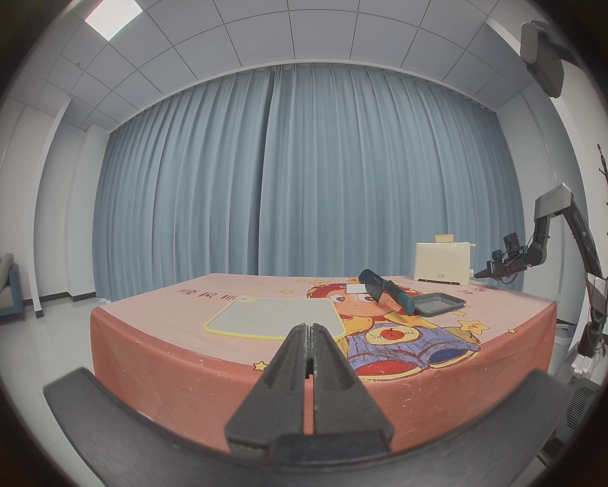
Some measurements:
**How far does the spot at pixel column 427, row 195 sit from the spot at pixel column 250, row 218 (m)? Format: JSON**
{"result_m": 1.423}

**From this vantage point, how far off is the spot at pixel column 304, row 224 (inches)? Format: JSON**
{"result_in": 47.0}

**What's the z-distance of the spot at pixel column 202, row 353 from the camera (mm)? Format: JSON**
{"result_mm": 178}

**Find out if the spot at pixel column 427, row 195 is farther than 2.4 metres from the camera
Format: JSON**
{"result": false}

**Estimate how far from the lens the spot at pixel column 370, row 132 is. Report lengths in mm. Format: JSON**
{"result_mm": 1153}

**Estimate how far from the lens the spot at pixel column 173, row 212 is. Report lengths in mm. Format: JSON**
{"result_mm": 1250}

